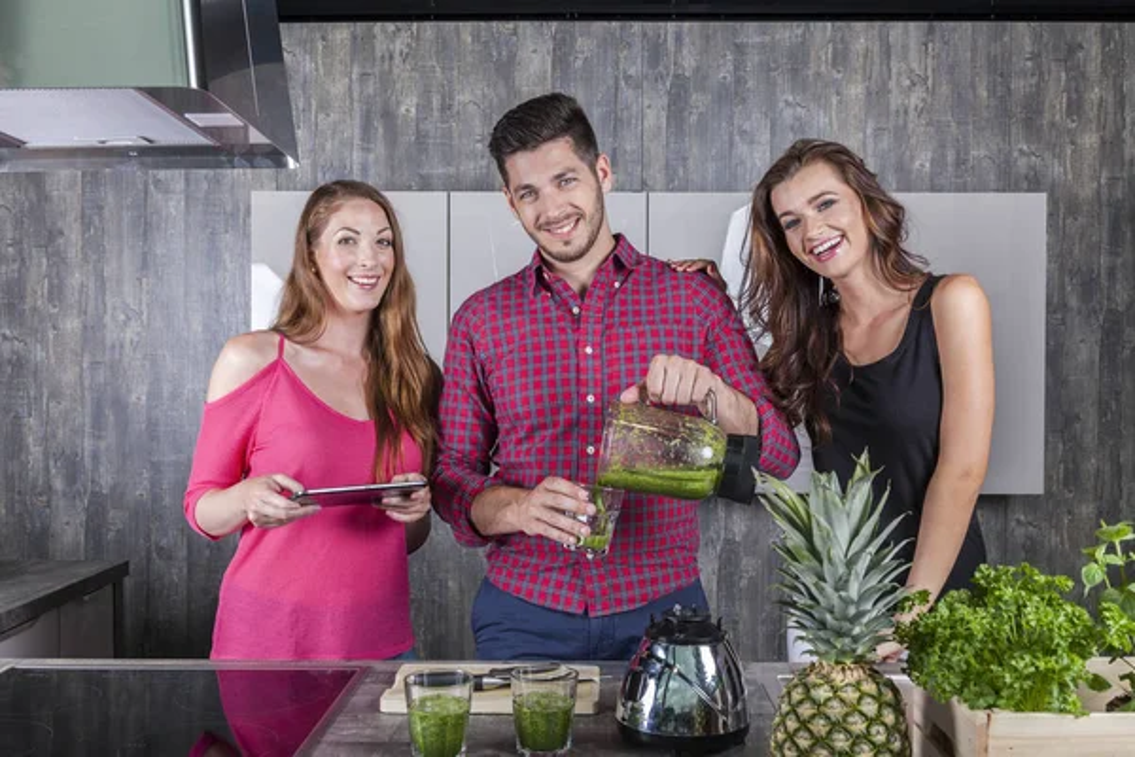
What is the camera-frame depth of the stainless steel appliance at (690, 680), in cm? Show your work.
Edges: (681, 606), (681, 751)
Actual size across the line of sight ≈ 17.9 cm
Apparent size = 751 − 606 = 145 px
Focal length ≈ 1080 px
Distance from the camera = focal length × actual size / apparent size = 1080 × 17.9 / 145 = 133.3 cm
